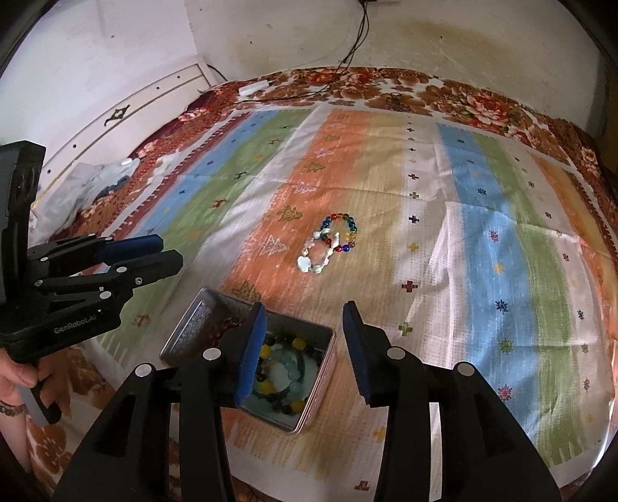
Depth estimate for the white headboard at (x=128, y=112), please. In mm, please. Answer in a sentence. It's about 664 mm away.
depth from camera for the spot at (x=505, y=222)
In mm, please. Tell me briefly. Roughly 300 mm from the viewpoint.
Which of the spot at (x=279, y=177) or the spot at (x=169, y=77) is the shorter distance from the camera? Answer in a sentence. That would be the spot at (x=279, y=177).
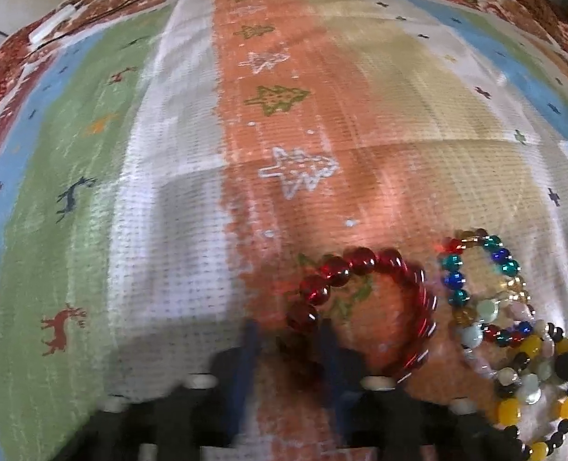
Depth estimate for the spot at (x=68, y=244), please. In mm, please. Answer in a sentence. It's about 133 mm away.
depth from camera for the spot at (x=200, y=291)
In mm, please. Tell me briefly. Roughly 121 mm from the viewpoint.
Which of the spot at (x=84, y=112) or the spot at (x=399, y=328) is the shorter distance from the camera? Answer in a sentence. That would be the spot at (x=399, y=328).
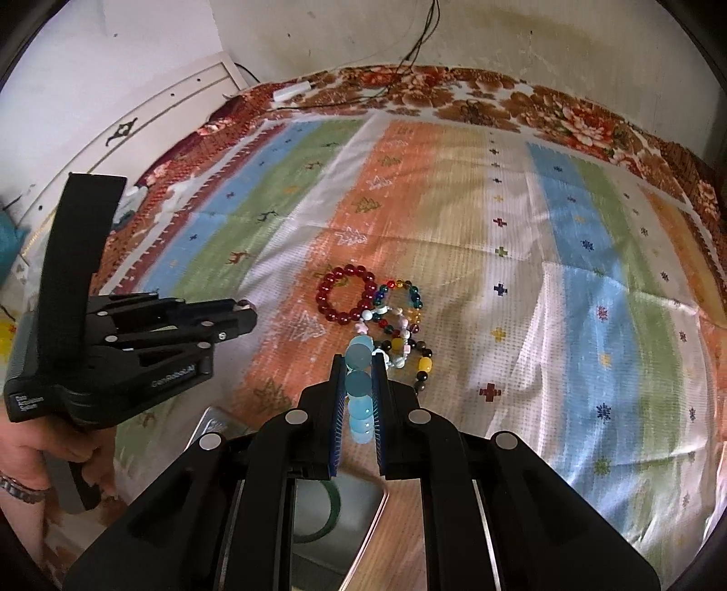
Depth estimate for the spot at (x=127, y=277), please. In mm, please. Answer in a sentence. It's about 376 mm away.
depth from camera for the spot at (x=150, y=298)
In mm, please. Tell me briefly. Roughly 160 mm from the viewpoint.
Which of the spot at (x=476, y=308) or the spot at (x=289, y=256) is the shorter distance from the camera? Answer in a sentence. That would be the spot at (x=476, y=308).
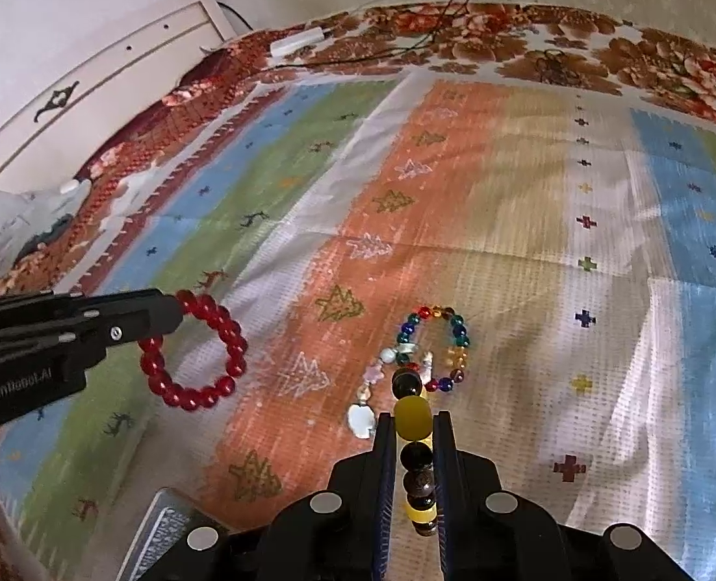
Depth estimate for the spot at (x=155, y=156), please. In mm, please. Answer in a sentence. It's about 658 mm away.
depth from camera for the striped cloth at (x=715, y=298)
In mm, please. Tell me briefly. Roughly 234 mm from the viewpoint.
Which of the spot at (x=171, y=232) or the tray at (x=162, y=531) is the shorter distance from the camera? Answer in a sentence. That would be the tray at (x=162, y=531).
